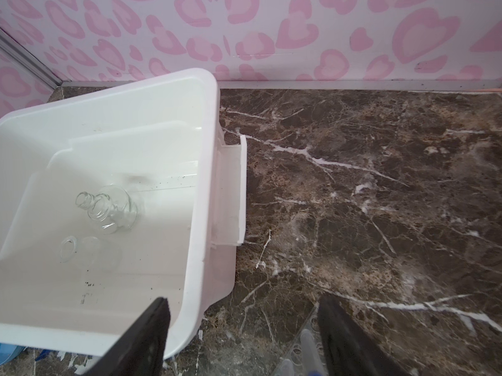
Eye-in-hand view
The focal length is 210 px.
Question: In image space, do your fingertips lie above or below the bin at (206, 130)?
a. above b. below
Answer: b.

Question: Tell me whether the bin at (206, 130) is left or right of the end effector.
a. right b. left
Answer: b.

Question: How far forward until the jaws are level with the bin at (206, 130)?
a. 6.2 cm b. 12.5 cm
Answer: b.

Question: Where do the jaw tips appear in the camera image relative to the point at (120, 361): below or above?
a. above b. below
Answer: a.

